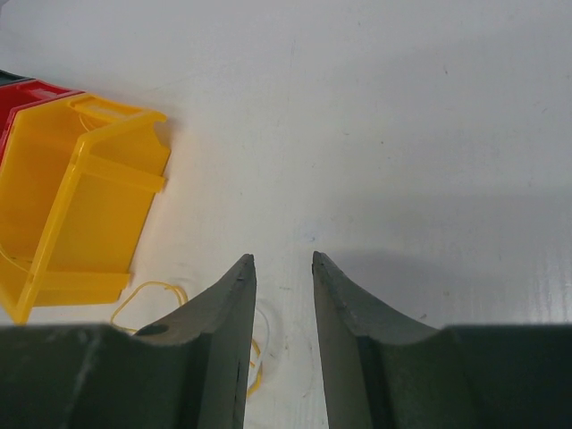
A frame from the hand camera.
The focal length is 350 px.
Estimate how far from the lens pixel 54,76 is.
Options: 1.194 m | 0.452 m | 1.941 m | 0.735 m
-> 0.452 m
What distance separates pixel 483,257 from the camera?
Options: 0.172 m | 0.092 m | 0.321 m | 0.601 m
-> 0.172 m
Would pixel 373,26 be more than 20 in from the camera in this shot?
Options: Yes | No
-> No
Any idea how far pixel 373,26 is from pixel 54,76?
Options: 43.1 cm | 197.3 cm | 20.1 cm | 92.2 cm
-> 43.1 cm
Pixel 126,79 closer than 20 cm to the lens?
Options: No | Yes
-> No
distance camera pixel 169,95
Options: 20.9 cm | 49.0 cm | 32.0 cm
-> 32.0 cm
